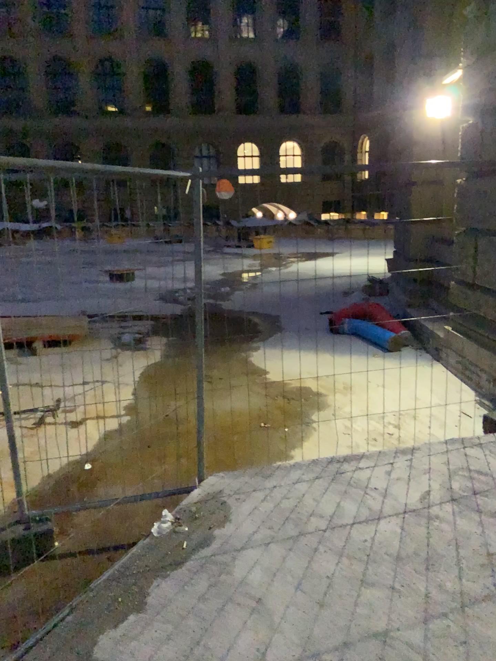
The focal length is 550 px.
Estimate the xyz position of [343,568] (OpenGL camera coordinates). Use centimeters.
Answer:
(41, -103, -232)

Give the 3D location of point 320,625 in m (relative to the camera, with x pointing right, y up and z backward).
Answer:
(0.27, -1.12, -2.05)

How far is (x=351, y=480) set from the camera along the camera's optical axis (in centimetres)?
301

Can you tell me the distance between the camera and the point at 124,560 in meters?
2.46

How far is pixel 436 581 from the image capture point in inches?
86.7

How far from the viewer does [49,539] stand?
2877mm

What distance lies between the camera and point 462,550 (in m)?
2.37

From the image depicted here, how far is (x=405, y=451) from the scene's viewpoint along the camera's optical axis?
3.27 meters

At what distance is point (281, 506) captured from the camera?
9.20 feet

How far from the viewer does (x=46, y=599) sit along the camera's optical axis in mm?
2416

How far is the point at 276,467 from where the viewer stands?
3211mm

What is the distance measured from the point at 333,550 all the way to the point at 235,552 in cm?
44

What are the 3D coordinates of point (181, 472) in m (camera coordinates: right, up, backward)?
(-0.38, -0.85, -3.13)

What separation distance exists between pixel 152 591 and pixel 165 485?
2.66ft
